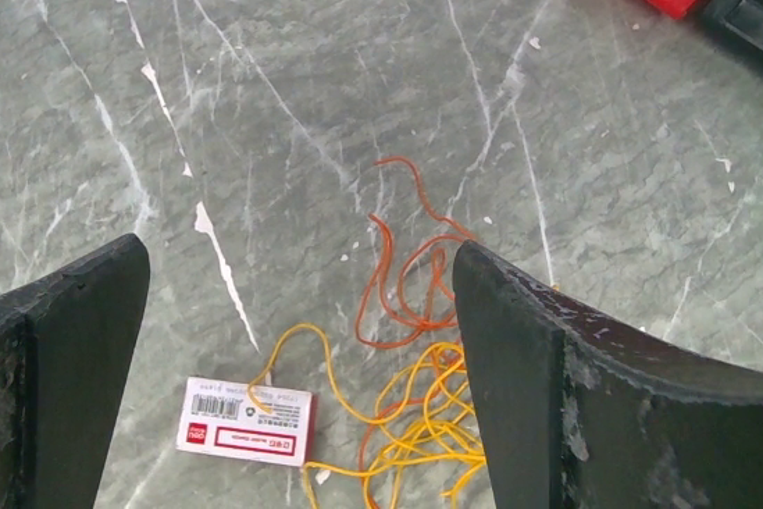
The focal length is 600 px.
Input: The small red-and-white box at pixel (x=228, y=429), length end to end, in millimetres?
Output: 71 mm
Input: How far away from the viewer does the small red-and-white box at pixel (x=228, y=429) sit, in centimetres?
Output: 31.8 cm
